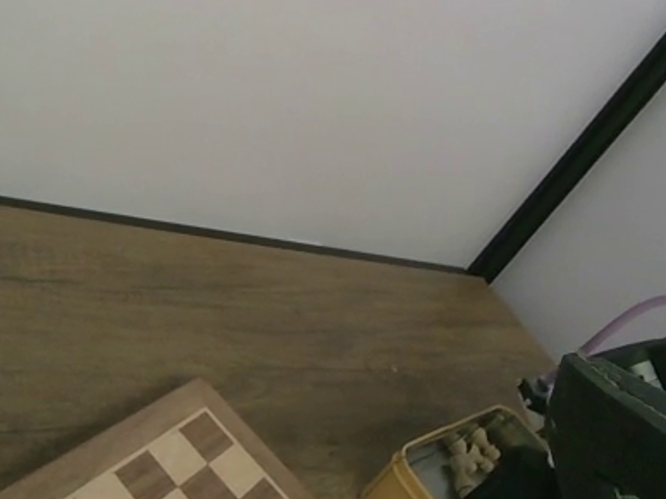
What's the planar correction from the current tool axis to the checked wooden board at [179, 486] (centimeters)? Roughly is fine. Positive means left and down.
3, 29

